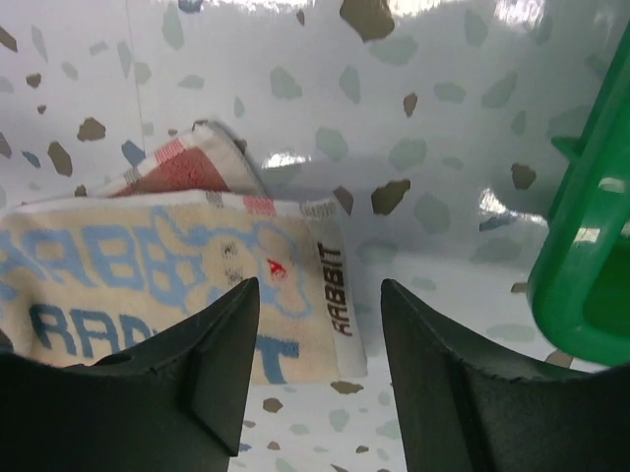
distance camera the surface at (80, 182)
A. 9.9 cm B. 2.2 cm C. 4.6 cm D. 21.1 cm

D.

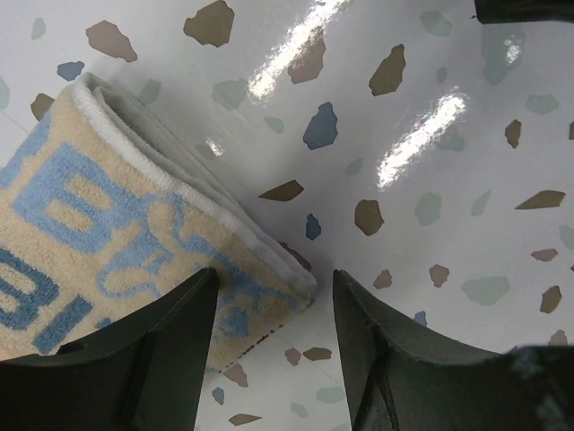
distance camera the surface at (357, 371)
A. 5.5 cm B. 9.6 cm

B.

